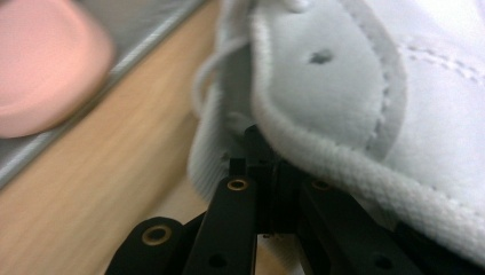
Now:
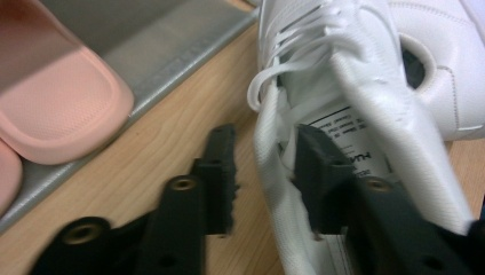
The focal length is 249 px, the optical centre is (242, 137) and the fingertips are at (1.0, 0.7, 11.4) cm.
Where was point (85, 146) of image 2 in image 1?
[50, 112]
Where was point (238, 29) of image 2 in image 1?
out of view
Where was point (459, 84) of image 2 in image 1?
out of view
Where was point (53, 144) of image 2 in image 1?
[7, 112]
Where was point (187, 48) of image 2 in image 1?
out of view
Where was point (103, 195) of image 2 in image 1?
[83, 174]
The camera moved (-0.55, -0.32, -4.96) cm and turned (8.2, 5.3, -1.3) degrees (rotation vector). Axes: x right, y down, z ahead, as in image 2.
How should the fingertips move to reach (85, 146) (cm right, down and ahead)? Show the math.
In image 1: (50, 112)
Lens distortion: small
With the camera's turn undone = (50, 112) rotated by (-8.2, -5.3, 1.3) degrees = (12, 142)
Parallax in x = 12 - 85 = -73 px
Pixels from centre = 12 - 242 = -230 px
Depth = (focal length × move right - pixels from centre × move ahead) / parallax = (249 × (-0.55) - (-230) × (-4.96)) / (-73) = (-136.95 - 1140.8) / (-73) = -1277.75 / (-73) = 17.5 cm
Right of the camera ≈ -11.2 cm
Down from the camera ≈ 0.6 cm
Offset = (right, down, depth) - fingertips = (-11.2, 0.6, 17.5) - (1.0, 0.7, 11.4) = (-12.2, -0.1, 6.1) cm
If I closed now, would that point be between the fingertips? no
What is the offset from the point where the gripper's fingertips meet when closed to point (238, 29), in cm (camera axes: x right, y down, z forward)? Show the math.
In image 1: out of view, so can't triangulate
Depth ≈ 27.3 cm
Right of the camera = (x - centre x) × depth / focal length = (238 - 242) × 27.3 / 249 = -0.4 cm
Down from the camera = (y - centre y) × depth / focal length = (29 - 137) × 27.3 / 249 = -11.8 cm
Offset = (right, down, depth) - fingertips = (-0.4, -11.8, 27.3) - (1.0, 0.7, 11.4) = (-1.4, -12.5, 15.9) cm
If I closed now, would that point be between the fingertips? no
